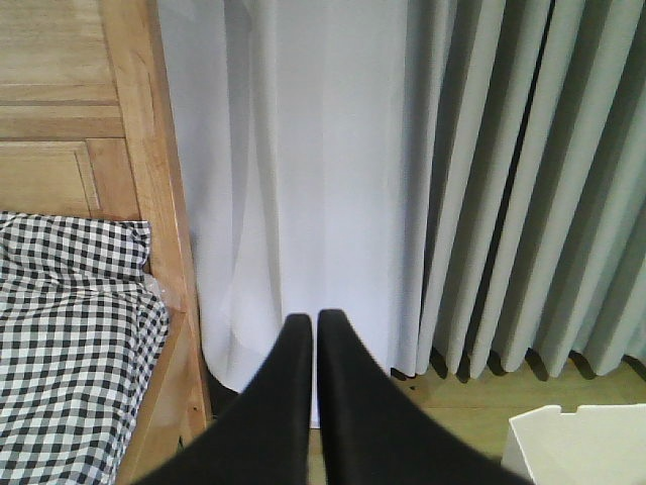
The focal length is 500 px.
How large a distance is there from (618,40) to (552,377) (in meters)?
0.852

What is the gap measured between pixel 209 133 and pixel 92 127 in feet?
0.682

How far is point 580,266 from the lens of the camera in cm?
118.4

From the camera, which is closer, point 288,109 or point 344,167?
point 288,109

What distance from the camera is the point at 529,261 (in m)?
1.190

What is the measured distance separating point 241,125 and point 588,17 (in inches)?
26.58

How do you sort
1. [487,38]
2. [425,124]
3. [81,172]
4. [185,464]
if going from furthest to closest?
[425,124]
[487,38]
[81,172]
[185,464]

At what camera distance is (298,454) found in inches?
2.56

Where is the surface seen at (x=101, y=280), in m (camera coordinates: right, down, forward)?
(-0.347, 0.097, 0.822)

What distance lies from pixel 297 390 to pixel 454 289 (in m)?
1.218

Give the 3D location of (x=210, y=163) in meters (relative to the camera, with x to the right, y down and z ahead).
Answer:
(-0.195, -0.110, 0.946)

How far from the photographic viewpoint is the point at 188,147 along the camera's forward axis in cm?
92.5

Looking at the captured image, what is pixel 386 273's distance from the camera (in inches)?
39.81

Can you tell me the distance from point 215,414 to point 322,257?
526 millimetres

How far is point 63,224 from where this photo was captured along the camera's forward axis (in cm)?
84.2

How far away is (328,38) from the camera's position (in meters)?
0.837

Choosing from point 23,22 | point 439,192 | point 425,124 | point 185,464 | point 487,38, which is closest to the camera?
point 185,464

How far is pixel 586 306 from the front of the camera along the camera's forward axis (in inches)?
48.17

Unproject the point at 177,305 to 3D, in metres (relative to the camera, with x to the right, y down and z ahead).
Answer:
(-0.258, 0.159, 0.946)

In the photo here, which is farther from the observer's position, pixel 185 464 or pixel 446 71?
pixel 446 71

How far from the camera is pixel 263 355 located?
3.403ft

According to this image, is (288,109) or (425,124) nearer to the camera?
(288,109)

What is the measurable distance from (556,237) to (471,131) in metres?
0.344
